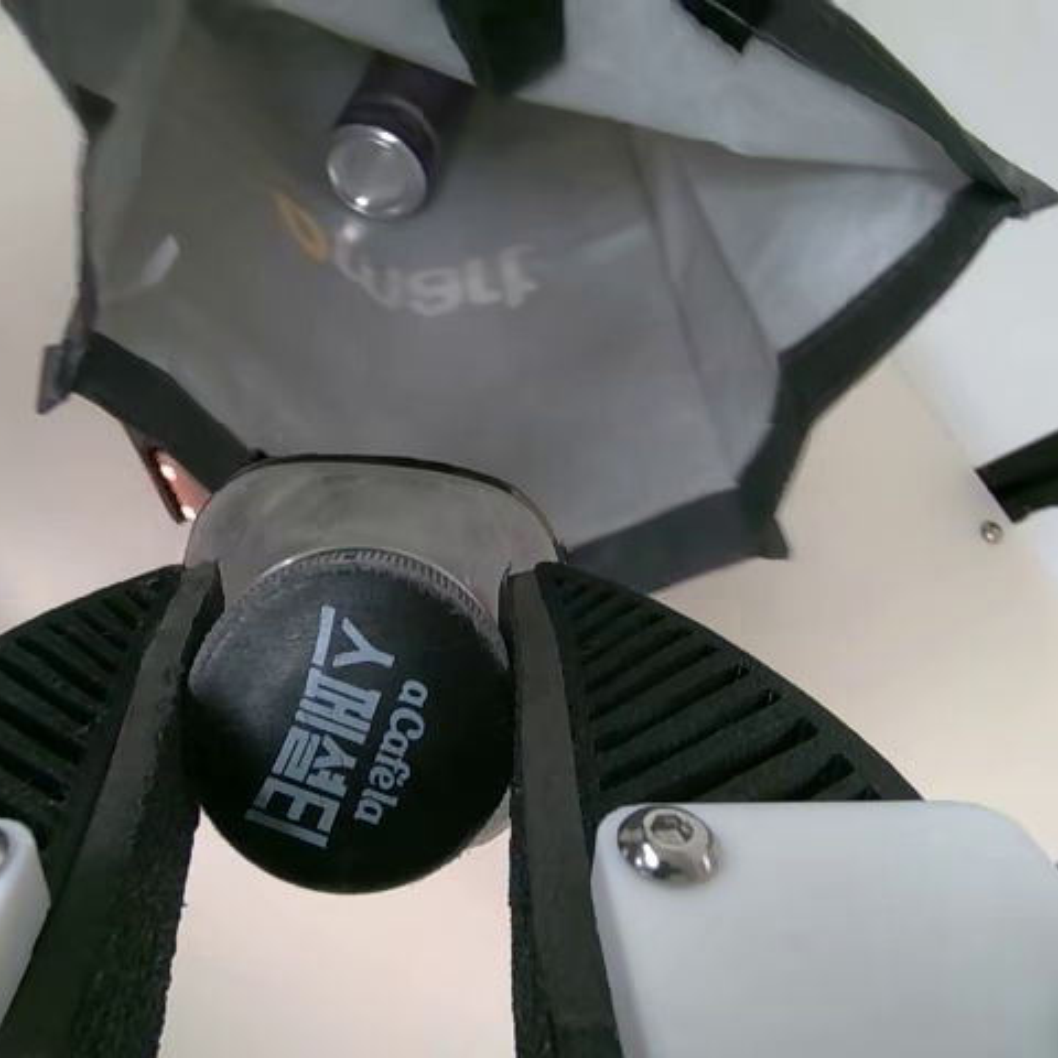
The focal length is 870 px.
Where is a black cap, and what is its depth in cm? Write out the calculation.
Pixel: (351, 688)
Endpoints: (351, 549), (351, 891)
Size in the image = 891 - 549 = 342 px
True size ≈ 3.8 cm
Depth = focal length * true size / size in the image = 870 * 3.8 / 342 = 9.7 cm
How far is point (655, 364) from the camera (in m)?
0.353
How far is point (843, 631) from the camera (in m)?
0.477
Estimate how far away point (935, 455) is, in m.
0.525
